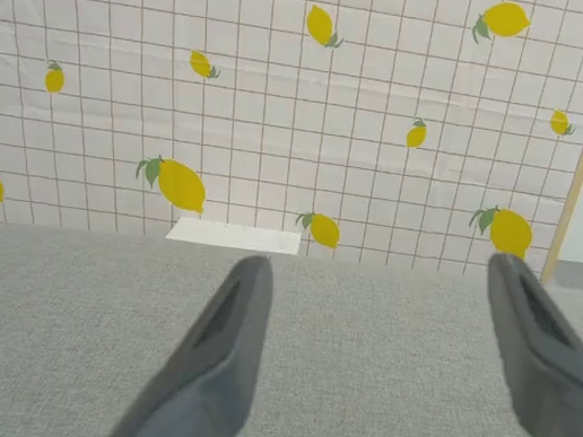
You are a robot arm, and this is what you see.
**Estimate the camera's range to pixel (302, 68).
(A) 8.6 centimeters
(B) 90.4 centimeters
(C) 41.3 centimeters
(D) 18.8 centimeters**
B

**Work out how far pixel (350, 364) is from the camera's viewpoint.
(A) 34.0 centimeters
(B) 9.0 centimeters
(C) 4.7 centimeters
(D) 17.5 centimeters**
A

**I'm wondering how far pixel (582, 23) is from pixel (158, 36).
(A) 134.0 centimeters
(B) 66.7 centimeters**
B

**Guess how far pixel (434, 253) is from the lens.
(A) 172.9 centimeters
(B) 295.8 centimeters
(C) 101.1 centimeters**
C

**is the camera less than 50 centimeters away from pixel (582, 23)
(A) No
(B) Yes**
A

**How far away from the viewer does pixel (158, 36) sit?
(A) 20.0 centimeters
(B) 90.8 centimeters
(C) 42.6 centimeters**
B

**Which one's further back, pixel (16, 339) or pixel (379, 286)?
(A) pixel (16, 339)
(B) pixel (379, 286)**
B

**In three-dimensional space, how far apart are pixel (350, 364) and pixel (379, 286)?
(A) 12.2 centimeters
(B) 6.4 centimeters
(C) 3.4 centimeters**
A

